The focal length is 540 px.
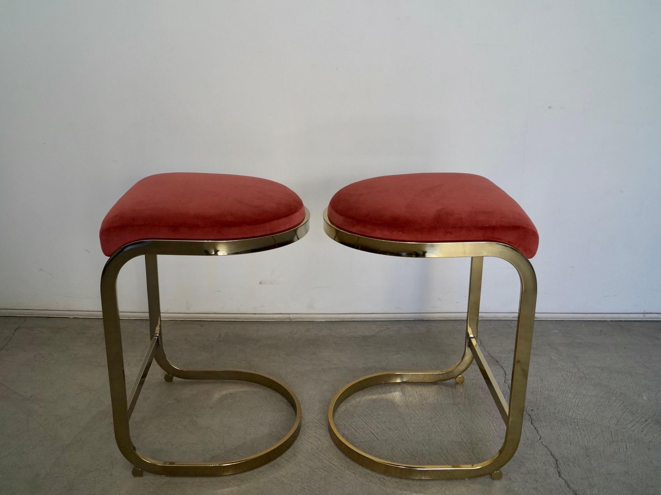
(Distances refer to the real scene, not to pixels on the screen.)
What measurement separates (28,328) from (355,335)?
1234 mm

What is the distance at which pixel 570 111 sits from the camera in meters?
1.96

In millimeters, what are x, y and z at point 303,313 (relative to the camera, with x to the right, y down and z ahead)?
(-106, 258, 2129)

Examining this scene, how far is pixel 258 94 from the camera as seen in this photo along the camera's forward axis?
1.88 meters

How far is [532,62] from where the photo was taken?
190cm

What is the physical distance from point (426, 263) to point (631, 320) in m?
0.88

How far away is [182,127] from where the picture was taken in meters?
1.91

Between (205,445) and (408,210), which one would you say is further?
(205,445)

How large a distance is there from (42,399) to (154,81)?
110cm

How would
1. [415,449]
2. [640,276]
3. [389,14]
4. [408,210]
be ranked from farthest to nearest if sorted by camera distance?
[640,276], [389,14], [415,449], [408,210]

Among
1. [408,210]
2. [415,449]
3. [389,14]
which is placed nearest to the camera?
[408,210]

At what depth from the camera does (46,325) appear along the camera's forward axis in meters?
2.06

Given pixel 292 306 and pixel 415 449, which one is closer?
pixel 415 449

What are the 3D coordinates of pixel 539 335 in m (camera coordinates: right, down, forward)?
(0.78, 0.33, 2.06)

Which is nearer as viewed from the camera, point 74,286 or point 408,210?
point 408,210

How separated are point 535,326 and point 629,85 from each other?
0.94 metres

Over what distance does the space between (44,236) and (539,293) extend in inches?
76.5

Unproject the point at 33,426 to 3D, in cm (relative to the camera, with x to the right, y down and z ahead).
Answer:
(-82, 49, 147)

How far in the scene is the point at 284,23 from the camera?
5.97 feet

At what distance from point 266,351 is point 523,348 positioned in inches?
36.9

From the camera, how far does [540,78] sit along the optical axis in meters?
1.92

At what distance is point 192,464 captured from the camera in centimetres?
131

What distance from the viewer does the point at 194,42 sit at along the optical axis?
6.01 feet
